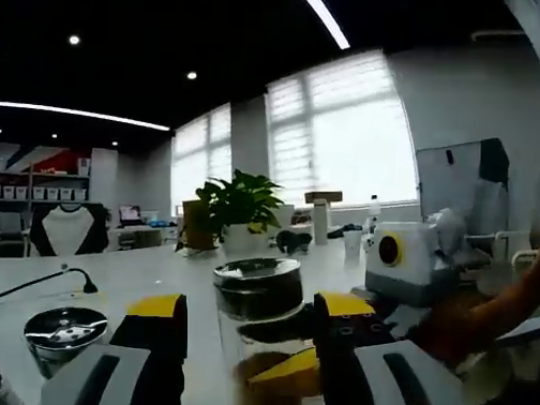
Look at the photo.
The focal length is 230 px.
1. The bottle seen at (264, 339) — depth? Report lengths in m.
0.107
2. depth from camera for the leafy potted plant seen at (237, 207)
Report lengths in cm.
95.4
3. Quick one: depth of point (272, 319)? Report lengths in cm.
10.8
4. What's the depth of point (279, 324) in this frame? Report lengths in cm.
10.8
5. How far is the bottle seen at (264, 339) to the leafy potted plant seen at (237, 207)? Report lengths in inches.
33.9
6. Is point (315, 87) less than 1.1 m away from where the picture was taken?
No
